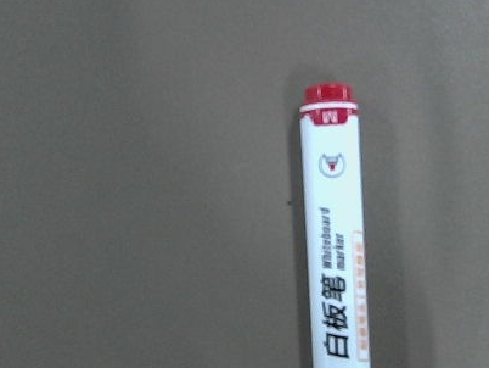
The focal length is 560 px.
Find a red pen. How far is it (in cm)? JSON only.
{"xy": [335, 256], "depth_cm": 14.4}
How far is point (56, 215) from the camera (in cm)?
15.9
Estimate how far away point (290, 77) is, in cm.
16.0
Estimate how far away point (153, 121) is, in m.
0.160
